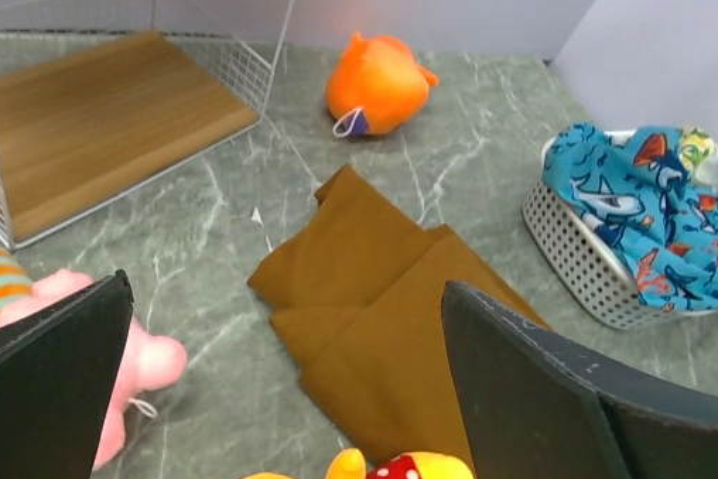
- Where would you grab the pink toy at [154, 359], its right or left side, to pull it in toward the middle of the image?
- right
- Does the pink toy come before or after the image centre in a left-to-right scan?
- before
